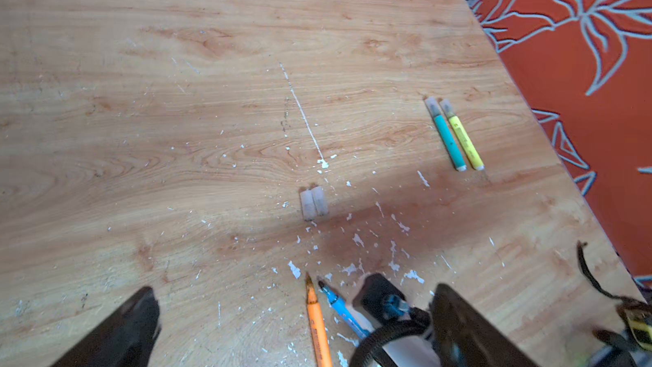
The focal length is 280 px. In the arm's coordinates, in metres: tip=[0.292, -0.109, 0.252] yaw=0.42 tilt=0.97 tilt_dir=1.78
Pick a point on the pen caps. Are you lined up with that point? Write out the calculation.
Pen caps: at (313, 203)
Where the gripper would land, going straight down: (223, 296)
Error right in the picture: about 0.107 m
Error up in the picture: about 0.101 m
Picture right, in the arm's axes = (cos(yaw), sin(yaw)) = (cos(0.42), sin(0.42)) = (0.913, 0.408)
Picture up, in the arm's axes = (-sin(yaw), cos(yaw)) = (-0.408, 0.913)
Move = error right * picture right + error up * picture up = 0.107 * (0.913, 0.408) + 0.101 * (-0.408, 0.913) = (0.056, 0.136) m
New position = tip + move = (0.292, -0.109) + (0.056, 0.136) = (0.348, 0.027) m
Length of the move = sqrt(0.056^2 + 0.136^2) = 0.147 m
Lined up (within 0.02 m)? 0.147 >= 0.02, so no
